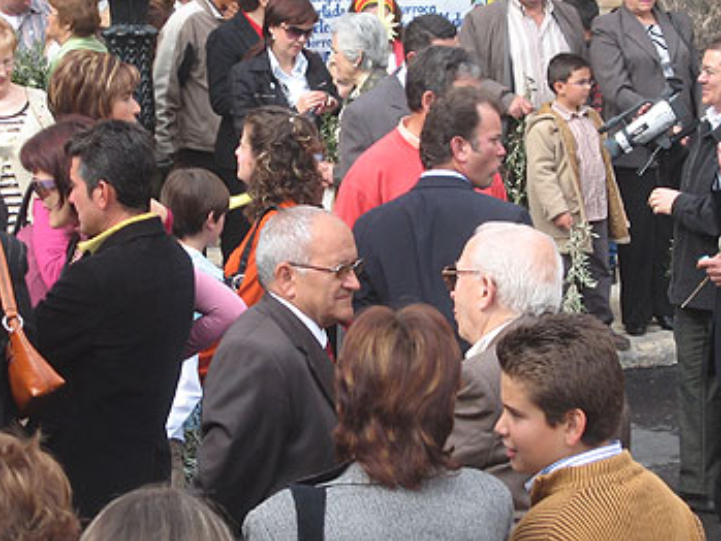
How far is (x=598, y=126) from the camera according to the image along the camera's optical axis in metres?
10.7

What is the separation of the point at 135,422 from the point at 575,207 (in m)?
4.76

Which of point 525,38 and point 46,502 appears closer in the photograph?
point 46,502

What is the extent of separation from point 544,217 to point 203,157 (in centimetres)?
250

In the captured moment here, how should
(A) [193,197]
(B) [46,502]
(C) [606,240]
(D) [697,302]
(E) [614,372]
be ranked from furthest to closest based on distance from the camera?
(C) [606,240], (D) [697,302], (A) [193,197], (E) [614,372], (B) [46,502]

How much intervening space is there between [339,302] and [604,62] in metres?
6.52

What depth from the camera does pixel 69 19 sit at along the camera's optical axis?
941cm

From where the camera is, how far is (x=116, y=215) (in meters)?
5.72

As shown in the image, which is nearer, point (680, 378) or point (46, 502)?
point (46, 502)

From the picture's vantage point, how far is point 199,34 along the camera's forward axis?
11.3m

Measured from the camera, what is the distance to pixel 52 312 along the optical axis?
18.2ft

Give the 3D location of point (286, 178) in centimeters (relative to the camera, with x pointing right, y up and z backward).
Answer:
(-26, 32, -652)

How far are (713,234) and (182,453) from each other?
93.7 inches

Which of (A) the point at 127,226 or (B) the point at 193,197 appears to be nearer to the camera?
(A) the point at 127,226

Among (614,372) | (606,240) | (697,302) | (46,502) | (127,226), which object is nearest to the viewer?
(46,502)

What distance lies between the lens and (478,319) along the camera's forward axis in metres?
5.09

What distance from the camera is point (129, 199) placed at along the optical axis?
5709 millimetres

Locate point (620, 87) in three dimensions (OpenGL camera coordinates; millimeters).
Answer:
(1606, 1128, -11530)

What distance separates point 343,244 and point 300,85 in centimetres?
484

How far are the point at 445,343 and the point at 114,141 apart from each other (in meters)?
2.01

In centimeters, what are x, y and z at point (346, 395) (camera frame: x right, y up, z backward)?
(-3, -27, -403)

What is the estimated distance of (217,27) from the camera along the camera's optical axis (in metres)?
10.8

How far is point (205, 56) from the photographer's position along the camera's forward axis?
1117 centimetres
